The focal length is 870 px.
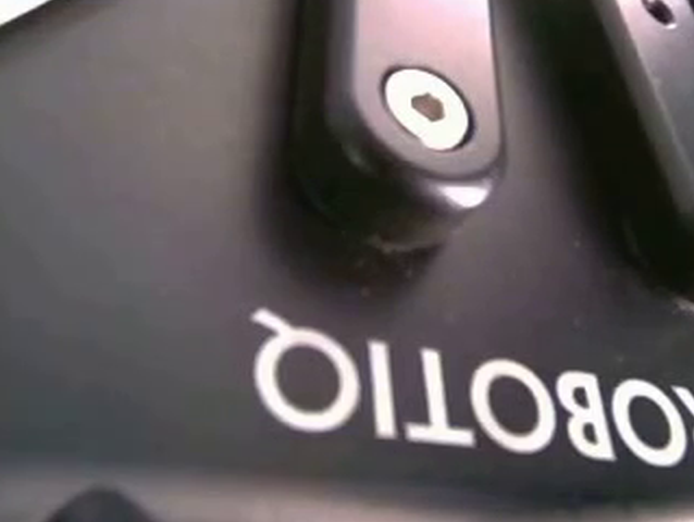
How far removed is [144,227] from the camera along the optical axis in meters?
0.070

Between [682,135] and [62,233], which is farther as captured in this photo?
[682,135]

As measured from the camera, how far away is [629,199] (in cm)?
9.3

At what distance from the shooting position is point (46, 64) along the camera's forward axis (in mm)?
75

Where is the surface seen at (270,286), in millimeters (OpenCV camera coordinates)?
(-6, 2, 72)

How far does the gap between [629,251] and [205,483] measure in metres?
0.052

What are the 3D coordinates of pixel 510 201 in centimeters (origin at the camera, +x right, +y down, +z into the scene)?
(1.7, -0.6, 8.8)

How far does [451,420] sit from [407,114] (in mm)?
27

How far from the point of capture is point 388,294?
0.248 ft

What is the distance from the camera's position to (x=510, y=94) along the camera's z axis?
9.6 centimetres

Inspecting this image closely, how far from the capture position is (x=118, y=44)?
0.079m

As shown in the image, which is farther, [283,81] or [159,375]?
[283,81]

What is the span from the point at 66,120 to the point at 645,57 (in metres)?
0.064

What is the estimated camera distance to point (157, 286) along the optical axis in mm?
68

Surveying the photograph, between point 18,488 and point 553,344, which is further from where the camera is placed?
point 553,344

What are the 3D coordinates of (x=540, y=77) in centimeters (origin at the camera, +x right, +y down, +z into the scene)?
(2.3, -2.2, 10.1)

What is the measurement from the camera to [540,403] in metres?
0.076

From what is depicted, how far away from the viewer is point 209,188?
7.5 centimetres

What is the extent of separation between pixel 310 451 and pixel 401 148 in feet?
0.087
